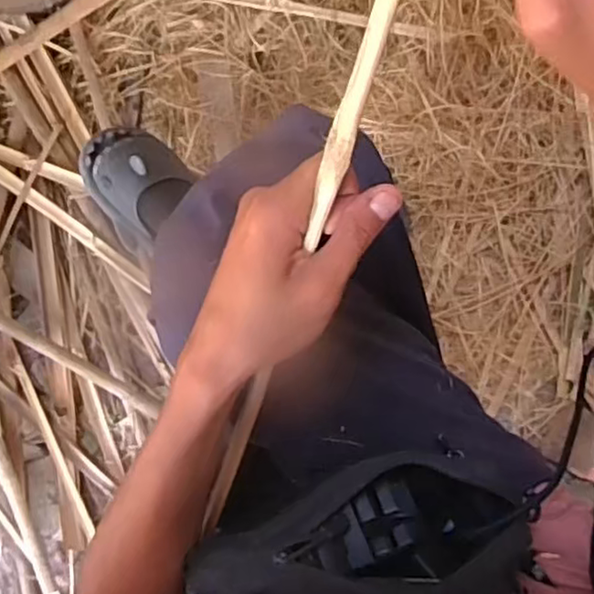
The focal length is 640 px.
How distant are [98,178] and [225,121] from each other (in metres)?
0.223

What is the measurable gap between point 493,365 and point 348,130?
2.313 feet

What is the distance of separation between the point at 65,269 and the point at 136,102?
11.25 inches

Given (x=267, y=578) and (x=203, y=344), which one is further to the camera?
(x=267, y=578)

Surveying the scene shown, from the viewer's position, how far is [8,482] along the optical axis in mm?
959

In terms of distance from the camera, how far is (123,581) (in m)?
0.430

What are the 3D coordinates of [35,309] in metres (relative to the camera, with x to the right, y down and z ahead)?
(-0.408, 0.019, 1.017)

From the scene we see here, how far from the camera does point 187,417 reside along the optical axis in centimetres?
36.1

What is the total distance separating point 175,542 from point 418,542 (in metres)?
0.169

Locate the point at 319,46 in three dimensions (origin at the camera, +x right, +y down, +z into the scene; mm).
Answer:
(34, -372, 960)

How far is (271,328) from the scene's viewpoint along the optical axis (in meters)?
0.337

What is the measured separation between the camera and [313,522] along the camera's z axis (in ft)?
1.394

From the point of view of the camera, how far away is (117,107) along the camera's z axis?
1.032 metres

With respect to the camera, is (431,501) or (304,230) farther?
(431,501)

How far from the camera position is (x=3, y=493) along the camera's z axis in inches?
38.02

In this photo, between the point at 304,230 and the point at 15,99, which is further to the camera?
the point at 15,99

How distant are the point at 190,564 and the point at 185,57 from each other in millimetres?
800

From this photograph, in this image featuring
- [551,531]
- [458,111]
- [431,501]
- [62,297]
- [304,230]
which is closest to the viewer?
[304,230]

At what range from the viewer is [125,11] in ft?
3.359

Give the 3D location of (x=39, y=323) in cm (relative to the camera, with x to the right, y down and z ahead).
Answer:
(-40.1, 4.1, 101.8)

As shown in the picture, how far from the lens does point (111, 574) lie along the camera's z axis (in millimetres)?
427

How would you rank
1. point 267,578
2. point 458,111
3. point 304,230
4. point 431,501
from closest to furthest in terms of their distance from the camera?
point 304,230
point 267,578
point 431,501
point 458,111

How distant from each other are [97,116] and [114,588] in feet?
2.591
